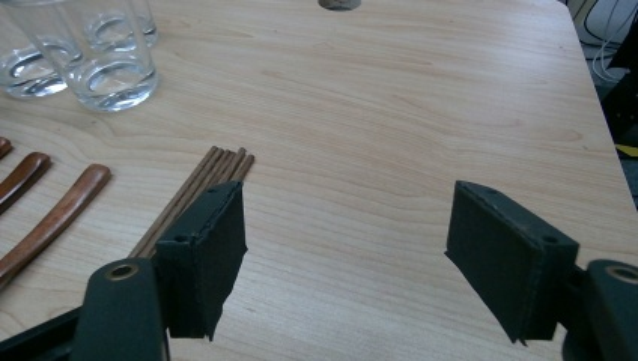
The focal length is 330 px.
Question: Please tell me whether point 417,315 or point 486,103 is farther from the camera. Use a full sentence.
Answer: From the camera's viewpoint, the farther of point 417,315 and point 486,103 is point 486,103.

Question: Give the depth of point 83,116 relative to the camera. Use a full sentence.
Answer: Measured from the camera, point 83,116 is 25.4 centimetres away.

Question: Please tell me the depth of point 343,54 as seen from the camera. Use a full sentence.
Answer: Measured from the camera, point 343,54 is 30.6 centimetres away.

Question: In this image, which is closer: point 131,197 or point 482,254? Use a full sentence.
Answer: Between point 131,197 and point 482,254, the lens is nearest to point 482,254.

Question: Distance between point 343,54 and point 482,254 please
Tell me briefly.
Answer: Straight-line distance, point 343,54 to point 482,254: 26.2 centimetres.

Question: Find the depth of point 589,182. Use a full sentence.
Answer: The camera sees point 589,182 at a depth of 21.3 centimetres.

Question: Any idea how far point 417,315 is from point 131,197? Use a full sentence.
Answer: In the real scene, point 417,315 and point 131,197 are separated by 18.2 centimetres, point to point.

